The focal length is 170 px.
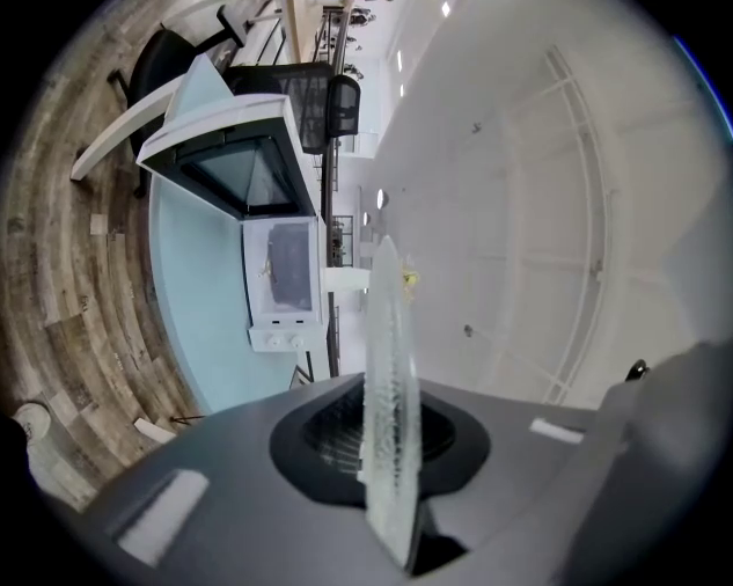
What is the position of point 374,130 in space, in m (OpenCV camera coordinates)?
(0.221, -4.966, 4.150)

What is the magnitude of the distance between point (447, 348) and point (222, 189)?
4170mm

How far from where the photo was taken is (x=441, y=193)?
3.365 metres

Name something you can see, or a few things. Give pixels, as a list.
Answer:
- plate (388, 343)

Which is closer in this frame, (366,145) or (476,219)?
(476,219)

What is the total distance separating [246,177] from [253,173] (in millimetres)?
25

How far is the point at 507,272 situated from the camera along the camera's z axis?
88.76 inches

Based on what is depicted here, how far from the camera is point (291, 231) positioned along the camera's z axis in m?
0.474

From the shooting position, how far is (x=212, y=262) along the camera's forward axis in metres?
0.329

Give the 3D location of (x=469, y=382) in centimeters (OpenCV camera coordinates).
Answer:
(203.8, 180.2, 296.3)

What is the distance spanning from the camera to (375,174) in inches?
205.82

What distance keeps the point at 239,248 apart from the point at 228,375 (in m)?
0.354

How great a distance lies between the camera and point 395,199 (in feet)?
16.262

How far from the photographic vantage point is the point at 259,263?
1.572ft

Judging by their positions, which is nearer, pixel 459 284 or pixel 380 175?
pixel 459 284

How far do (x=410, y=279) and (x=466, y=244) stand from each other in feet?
10.060

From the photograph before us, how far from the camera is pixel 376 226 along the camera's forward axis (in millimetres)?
6185

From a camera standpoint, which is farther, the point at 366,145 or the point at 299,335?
the point at 366,145
